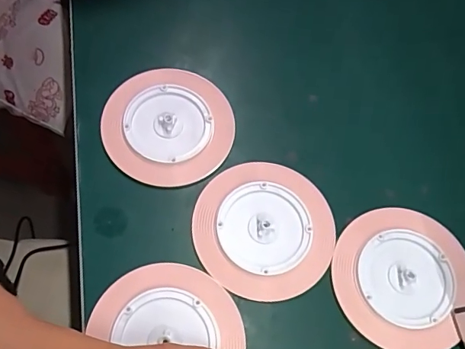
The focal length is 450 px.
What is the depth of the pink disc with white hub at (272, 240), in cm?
32.7
